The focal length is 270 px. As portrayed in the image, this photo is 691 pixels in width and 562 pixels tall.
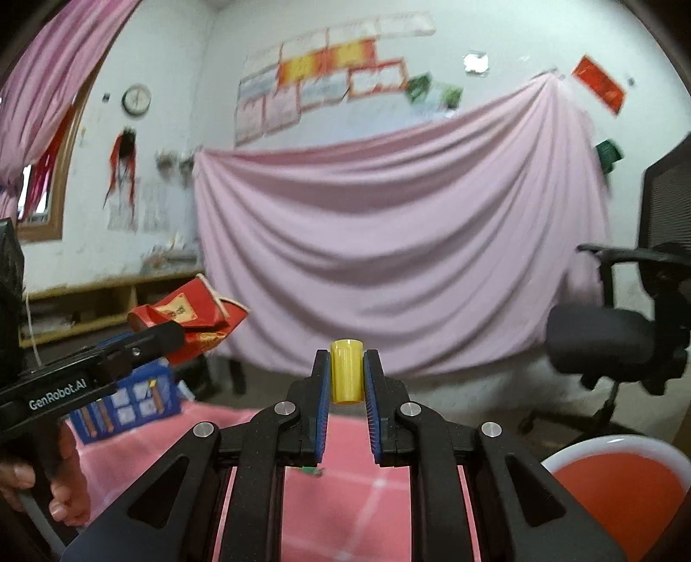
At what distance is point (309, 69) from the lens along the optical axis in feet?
3.310

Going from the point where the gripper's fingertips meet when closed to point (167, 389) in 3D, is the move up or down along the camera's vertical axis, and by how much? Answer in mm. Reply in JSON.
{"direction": "down", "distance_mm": 112}

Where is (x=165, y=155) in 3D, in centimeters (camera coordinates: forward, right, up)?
(108.3, -97.5, 73.2)

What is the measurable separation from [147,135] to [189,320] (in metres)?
1.562

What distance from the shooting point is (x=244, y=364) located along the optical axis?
1329 mm

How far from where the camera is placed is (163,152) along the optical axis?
1073 mm

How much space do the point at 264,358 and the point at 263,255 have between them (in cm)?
45.7

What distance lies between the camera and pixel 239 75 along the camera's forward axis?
113.8cm

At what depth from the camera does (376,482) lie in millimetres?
209

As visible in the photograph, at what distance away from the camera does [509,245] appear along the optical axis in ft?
2.686

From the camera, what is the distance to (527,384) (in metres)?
0.882

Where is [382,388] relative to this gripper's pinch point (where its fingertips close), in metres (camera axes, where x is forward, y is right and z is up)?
(-0.044, 0.012, 0.003)

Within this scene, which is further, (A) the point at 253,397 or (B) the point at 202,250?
(A) the point at 253,397

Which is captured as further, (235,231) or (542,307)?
(235,231)

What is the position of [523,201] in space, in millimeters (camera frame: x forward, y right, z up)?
(783, 673, 327)

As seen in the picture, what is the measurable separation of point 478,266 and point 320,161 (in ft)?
2.431

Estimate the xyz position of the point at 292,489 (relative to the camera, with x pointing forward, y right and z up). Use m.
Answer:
(0.203, -0.050, -0.196)

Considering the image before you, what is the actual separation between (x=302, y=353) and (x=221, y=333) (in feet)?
3.044

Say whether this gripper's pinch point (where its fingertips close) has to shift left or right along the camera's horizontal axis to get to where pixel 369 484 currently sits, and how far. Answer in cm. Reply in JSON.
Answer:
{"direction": "right", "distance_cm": 2.4}

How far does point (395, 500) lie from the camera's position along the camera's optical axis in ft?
0.594

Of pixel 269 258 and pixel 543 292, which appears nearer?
pixel 543 292

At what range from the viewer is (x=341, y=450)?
0.871 feet

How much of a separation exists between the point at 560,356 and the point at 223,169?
1479 mm

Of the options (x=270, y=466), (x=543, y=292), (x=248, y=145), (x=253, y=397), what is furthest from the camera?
(x=253, y=397)

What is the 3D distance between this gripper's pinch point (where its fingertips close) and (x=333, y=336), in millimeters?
939

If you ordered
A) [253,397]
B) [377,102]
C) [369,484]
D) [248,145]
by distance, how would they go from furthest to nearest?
[253,397]
[248,145]
[377,102]
[369,484]

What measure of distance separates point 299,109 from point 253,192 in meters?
0.469
